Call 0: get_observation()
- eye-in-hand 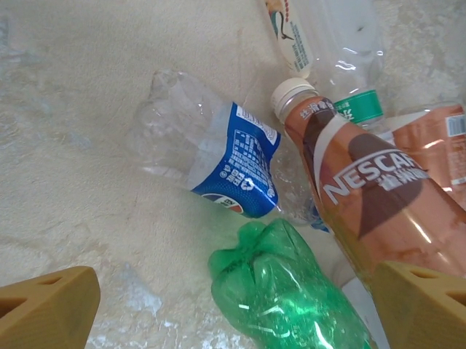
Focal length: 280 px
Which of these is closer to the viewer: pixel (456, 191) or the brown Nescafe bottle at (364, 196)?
brown Nescafe bottle at (364, 196)
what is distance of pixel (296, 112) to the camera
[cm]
19
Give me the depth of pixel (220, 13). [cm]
22
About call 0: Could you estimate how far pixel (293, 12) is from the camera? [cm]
19
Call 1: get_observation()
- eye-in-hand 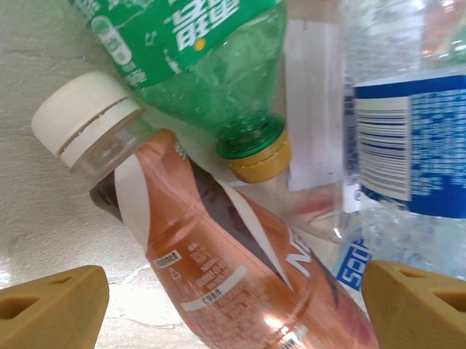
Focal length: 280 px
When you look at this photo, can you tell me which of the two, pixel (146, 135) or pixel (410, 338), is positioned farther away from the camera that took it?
pixel (146, 135)
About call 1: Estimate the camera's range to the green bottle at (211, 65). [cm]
9
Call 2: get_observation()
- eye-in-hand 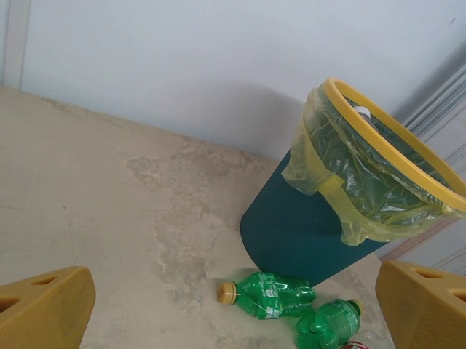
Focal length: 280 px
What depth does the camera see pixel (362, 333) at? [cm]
50
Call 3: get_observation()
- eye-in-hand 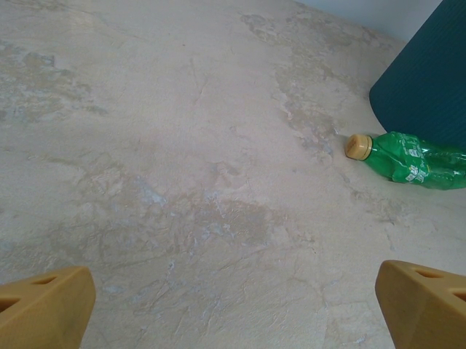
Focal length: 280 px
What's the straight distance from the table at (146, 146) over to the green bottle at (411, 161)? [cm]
30
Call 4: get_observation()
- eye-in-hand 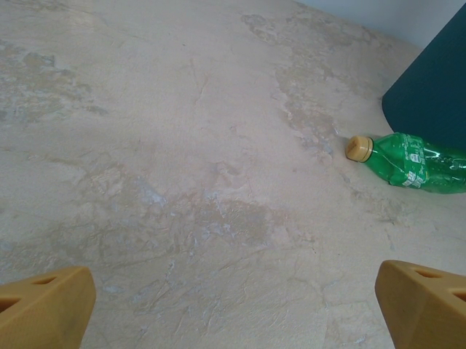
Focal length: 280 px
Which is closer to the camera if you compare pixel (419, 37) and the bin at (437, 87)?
bin at (437, 87)
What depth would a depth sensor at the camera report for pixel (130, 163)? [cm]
25
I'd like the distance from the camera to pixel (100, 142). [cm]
25
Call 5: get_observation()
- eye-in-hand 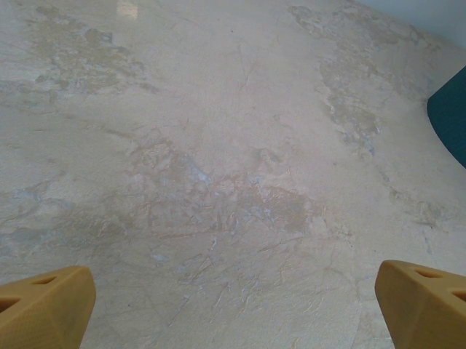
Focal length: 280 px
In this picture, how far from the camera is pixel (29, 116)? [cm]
22
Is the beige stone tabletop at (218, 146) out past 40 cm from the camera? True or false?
false
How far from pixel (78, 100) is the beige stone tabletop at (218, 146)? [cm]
13
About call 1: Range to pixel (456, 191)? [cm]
8
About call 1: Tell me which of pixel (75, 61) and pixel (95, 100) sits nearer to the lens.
pixel (95, 100)
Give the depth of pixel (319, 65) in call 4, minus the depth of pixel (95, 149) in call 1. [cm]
38
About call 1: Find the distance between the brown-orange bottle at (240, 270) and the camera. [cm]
9
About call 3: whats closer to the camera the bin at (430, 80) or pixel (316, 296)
pixel (316, 296)
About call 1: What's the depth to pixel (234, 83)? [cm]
9
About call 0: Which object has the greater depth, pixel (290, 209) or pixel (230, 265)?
pixel (290, 209)
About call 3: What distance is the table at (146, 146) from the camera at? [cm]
26
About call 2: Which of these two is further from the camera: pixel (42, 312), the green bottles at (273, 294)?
green bottles at (273, 294)
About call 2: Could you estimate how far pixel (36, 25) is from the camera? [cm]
48
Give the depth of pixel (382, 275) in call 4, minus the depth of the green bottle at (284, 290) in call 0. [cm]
-5
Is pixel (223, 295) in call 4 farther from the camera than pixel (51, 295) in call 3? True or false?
true
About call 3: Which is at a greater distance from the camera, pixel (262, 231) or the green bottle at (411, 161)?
green bottle at (411, 161)
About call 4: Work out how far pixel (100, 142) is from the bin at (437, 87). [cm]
41
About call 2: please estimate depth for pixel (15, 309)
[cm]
7
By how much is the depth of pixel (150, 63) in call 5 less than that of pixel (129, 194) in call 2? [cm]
19
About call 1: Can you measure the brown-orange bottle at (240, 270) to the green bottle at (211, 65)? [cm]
6
